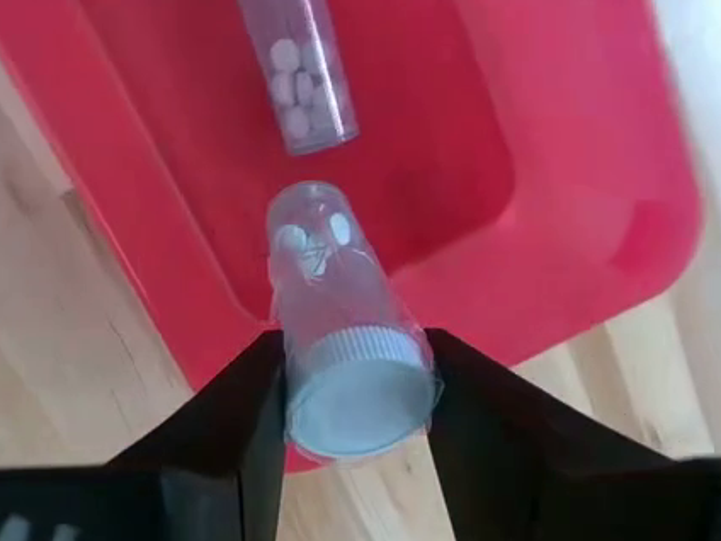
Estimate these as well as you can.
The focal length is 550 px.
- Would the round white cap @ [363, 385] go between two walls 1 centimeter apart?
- No.
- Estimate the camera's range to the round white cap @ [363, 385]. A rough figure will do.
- The depth is 9 centimeters.
